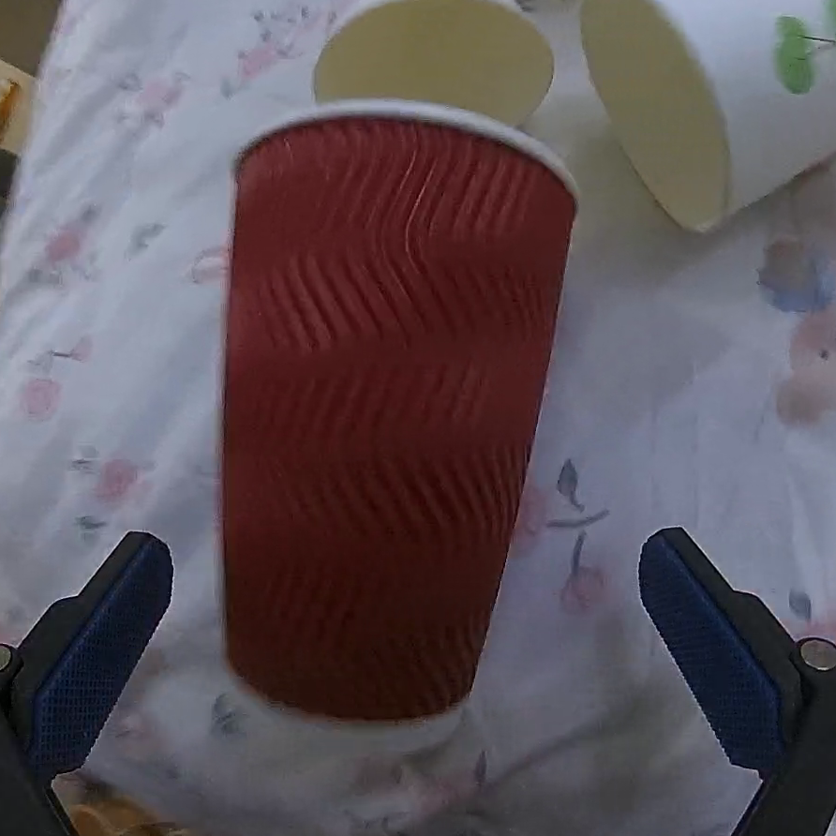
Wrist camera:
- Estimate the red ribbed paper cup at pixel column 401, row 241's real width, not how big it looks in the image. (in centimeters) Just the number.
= 6.5
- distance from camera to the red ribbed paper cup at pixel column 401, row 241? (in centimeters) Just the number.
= 10.1
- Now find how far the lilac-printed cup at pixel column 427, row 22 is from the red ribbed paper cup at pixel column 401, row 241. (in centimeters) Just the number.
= 7.4
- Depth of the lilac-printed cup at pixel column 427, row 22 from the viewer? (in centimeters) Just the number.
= 13.0
